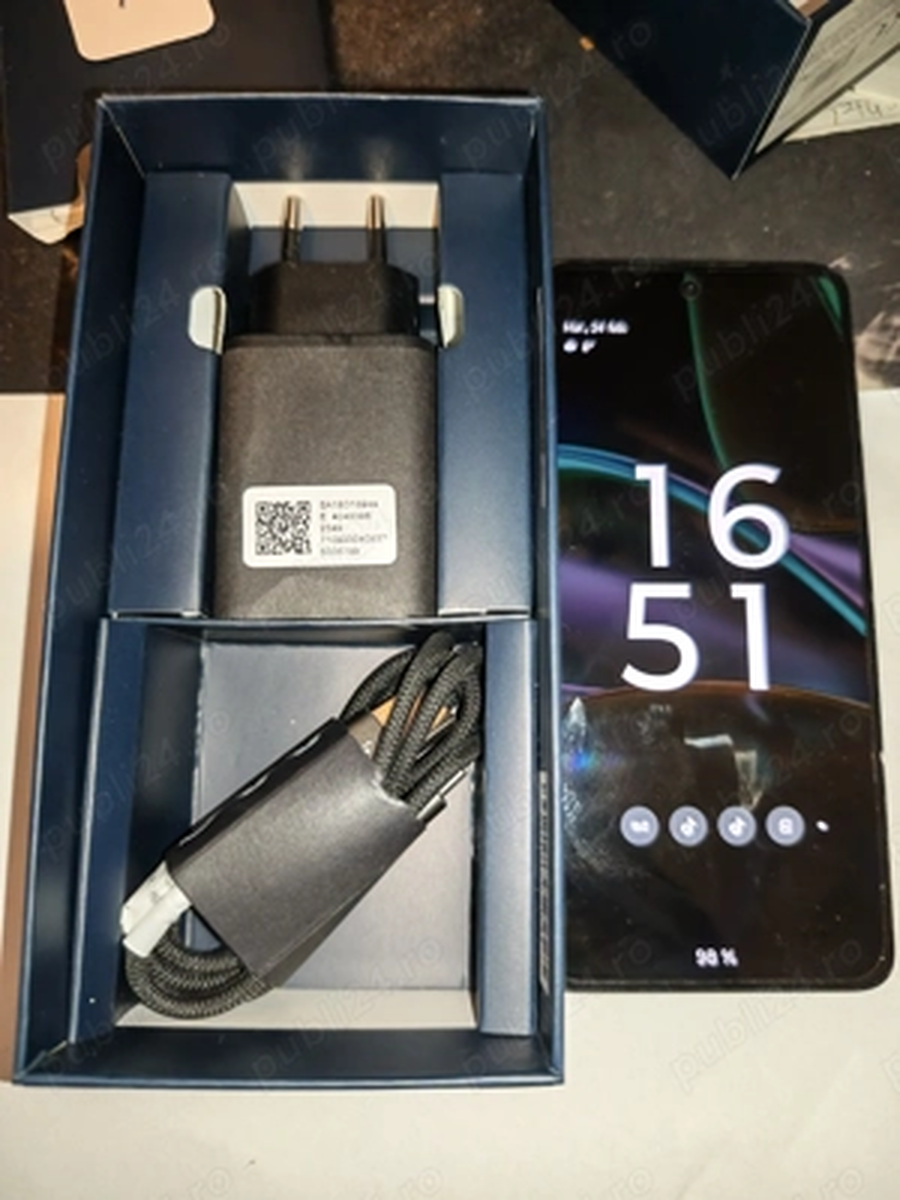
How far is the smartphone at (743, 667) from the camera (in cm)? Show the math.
Edge pixels: (715, 264), (729, 989)
Physical size parallel to the image plane ≈ 16.3 cm
Size in pixels = √((729 − 715)² + (989 − 264)²) = 725 px
Focal length ≈ 800 px
Distance = focal length × physical size / size in pixels = 800 × 16.3 / 725 = 18.0 cm
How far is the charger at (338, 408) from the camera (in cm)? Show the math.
Edge pixels: (293, 197), (290, 617)
Physical size parallel to the image plane ≈ 8.6 cm
Size in pixels = √((293 − 290)² + (617 − 197)²) = 420 px
Distance = focal length × physical size / size in pixels = 800 × 8.6 / 420 = 16.4 cm
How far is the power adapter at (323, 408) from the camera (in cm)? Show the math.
Edge pixels: (293, 197), (290, 617)
Physical size parallel to the image plane ≈ 8.6 cm
Size in pixels = √((293 − 290)² + (617 − 197)²) = 420 px
Distance = focal length × physical size / size in pixels = 800 × 8.6 / 420 = 16.4 cm
